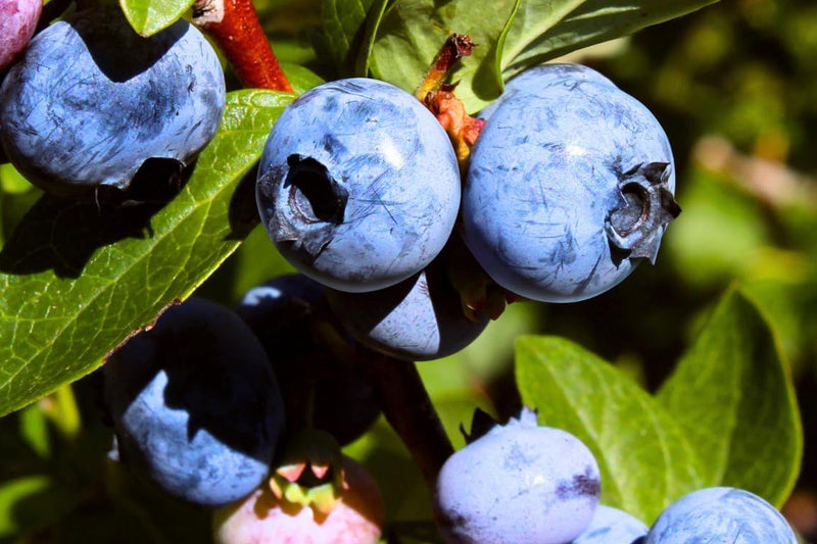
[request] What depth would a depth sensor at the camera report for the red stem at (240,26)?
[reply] Approximately 13.8 centimetres
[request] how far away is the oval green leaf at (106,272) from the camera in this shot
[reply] Approximately 13.7 centimetres
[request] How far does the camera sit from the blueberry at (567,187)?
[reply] Approximately 12.2 centimetres
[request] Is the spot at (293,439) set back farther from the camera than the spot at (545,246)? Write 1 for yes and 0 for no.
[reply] 1
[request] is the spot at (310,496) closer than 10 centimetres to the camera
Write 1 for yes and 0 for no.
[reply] 0
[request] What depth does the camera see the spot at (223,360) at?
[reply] Approximately 14.6 centimetres
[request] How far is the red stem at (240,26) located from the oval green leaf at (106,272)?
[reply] Approximately 2.1 centimetres
